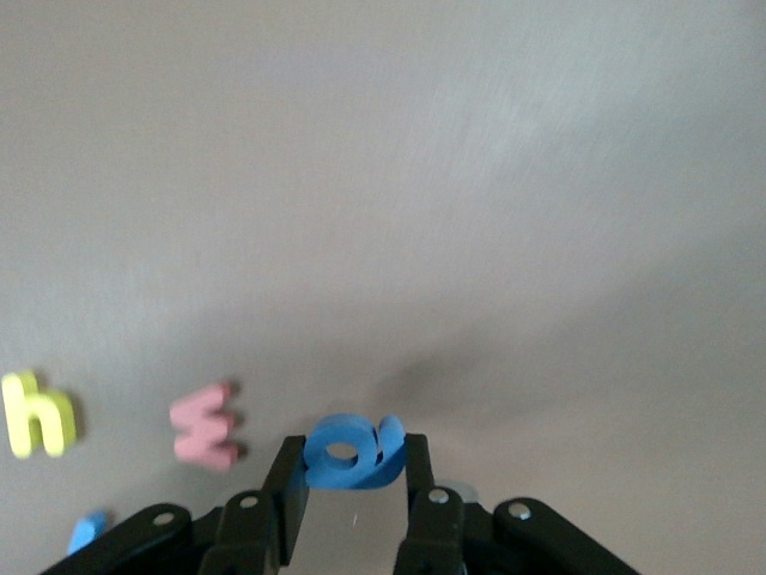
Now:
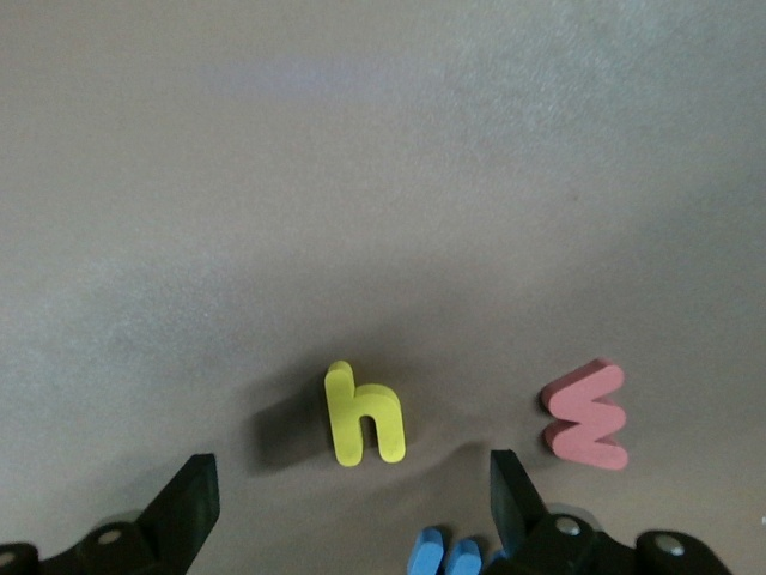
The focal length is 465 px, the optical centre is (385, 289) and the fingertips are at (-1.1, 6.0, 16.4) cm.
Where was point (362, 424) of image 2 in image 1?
[30, 422]
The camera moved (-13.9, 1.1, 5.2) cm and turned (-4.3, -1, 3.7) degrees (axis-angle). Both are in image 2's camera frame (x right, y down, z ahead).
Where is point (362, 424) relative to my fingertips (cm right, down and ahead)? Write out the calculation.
In image 1: (30, 422)
Lens distortion: small
Without the rotation = (30, 422) rotated by (4.3, 1, -3.7) degrees = (57, 405)
Disparity in x = 57 - 362 = -305 px
Pixels from centre = 57 - 385 = -328 px
Depth = (focal length · move right - pixels from centre · move ahead) / disparity = (465 · (-13.9) - (-328) · 5.2) / (-305) = (-6463.5 - (-1705.6)) / (-305) = -4757.9 / (-305) = 15.6 cm
Right of the camera = (x - centre x) · depth / focal length = (362 - 385) · 15.6 / 465 = -0.8 cm
Down from the camera = (y - centre y) · depth / focal length = (424 - 289) · 15.6 / 465 = 4.5 cm
Offset = (right, down, depth) - fingertips = (-0.8, 4.5, 15.6) - (-1.1, 6.0, 16.4) = (0.3, -1.5, -0.8) cm
If I closed now, would that point be between the fingertips? maybe
